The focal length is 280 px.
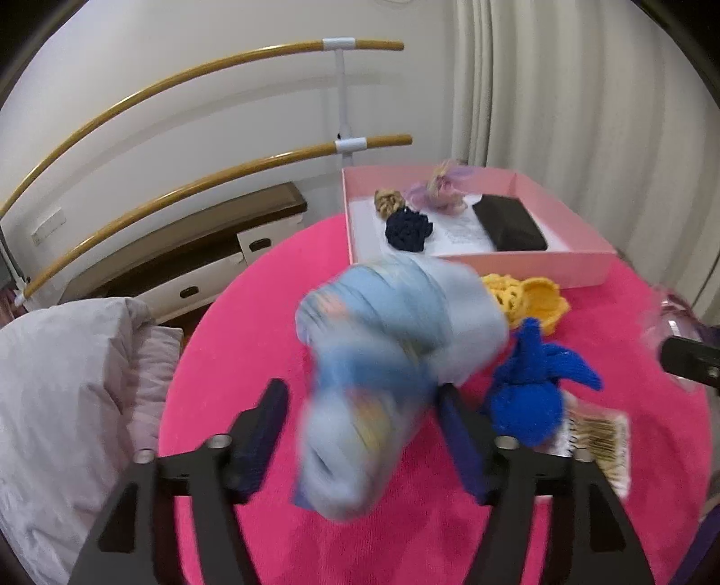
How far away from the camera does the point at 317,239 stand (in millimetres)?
302

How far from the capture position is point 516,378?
13.6cm

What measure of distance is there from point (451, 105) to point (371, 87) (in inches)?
19.68

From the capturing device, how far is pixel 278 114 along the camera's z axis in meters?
1.01

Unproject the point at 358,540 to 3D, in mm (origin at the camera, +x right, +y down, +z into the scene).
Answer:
(-4, 120, 114)

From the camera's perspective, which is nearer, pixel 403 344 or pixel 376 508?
pixel 403 344

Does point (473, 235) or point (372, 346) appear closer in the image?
point (372, 346)

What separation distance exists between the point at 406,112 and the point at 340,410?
5.225 ft

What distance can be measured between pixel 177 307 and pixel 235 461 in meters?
1.36

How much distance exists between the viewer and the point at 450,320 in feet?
0.34

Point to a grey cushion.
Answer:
(63, 396)

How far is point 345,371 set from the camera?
89 mm

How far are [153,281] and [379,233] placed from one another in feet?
3.83

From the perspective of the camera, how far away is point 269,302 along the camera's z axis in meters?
0.24

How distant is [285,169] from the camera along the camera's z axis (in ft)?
4.01

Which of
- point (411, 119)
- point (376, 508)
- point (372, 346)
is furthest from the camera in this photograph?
point (411, 119)

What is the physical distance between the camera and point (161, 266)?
98.6 centimetres

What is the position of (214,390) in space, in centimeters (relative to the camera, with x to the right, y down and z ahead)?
(-11.1, 5.7, 18.0)
